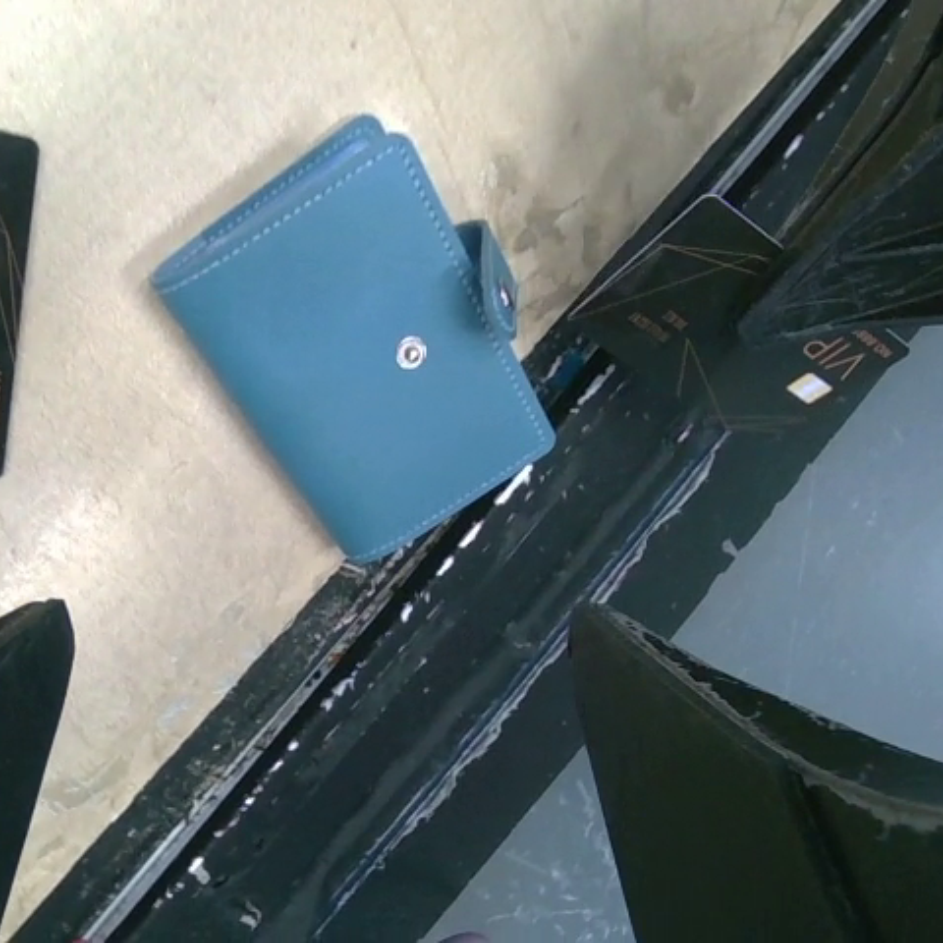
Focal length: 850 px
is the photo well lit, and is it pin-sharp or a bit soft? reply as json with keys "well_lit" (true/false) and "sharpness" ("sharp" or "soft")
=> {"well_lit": true, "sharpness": "soft"}
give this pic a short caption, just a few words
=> snap wallet and dark cards near gripper fingers
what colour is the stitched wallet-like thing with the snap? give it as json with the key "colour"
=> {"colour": "blue"}
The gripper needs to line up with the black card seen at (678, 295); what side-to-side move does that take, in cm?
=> 9.8 centimeters to the right
